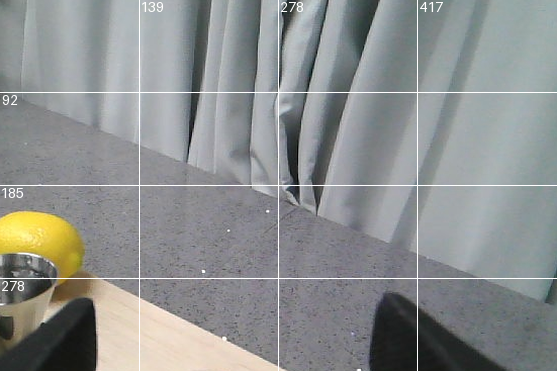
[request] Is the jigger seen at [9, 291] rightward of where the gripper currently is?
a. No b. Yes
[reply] a
